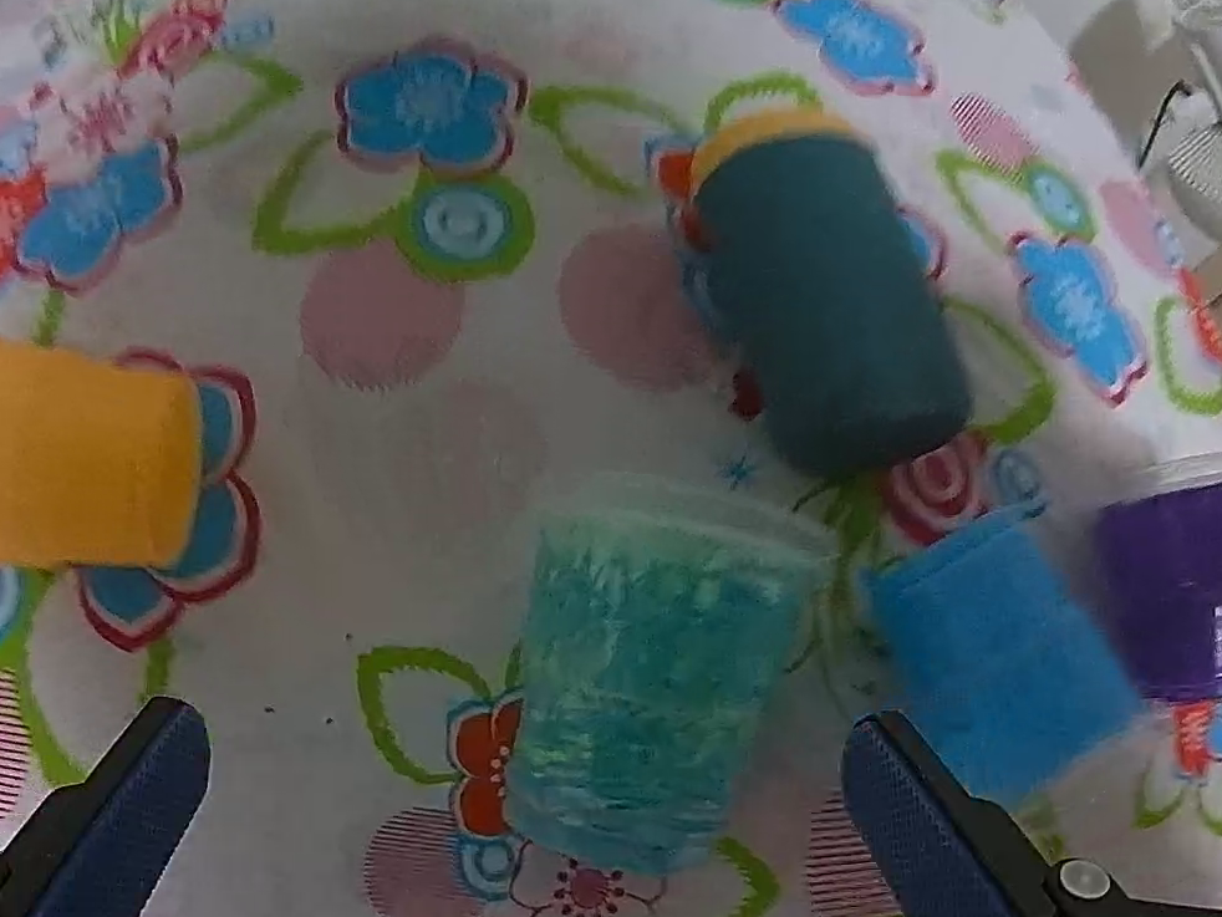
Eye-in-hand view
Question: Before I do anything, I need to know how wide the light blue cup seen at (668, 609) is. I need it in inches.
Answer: 2.2

